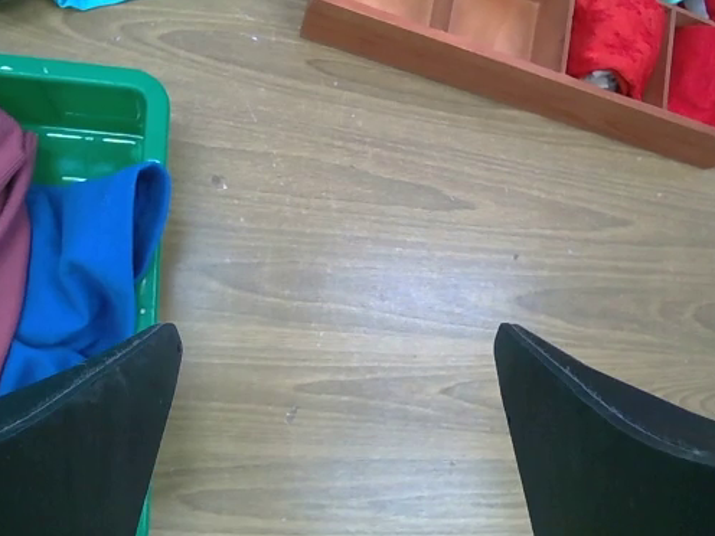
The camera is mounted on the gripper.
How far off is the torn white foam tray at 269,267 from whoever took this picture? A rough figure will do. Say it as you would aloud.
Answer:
No torn white foam tray visible
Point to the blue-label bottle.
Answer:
Not visible
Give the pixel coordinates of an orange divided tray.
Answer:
500,78
